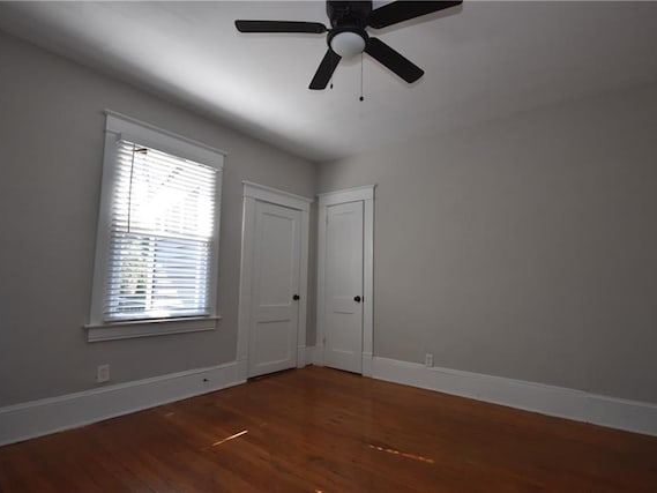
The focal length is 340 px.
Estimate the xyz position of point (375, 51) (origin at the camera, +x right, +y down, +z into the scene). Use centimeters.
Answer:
(28, -114, 199)

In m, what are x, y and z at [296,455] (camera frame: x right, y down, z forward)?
(-0.21, 1.39, 2.29)

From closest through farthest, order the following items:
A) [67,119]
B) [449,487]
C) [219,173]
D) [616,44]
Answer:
[449,487] < [616,44] < [67,119] < [219,173]

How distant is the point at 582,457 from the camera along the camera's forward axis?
88.0 inches

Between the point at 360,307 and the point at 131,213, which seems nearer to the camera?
the point at 131,213

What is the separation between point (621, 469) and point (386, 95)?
3274 millimetres

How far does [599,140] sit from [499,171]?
846 millimetres

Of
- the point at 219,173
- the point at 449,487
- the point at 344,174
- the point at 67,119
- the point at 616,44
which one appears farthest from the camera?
the point at 344,174

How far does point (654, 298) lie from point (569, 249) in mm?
684

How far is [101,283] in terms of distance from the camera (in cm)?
287

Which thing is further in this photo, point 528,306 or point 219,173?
point 219,173

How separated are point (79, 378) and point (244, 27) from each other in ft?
9.15

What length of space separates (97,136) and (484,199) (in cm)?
362

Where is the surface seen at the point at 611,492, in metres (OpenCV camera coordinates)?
(1.61, 1.39, 1.87)

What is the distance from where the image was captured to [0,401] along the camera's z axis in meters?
2.41

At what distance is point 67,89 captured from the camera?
110 inches

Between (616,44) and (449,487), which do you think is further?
(616,44)

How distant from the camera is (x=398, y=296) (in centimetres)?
404

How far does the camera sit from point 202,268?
11.8 feet

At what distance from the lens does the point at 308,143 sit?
170 inches

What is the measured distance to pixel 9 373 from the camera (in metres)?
2.46

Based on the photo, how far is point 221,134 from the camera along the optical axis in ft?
12.7

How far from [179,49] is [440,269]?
314 centimetres
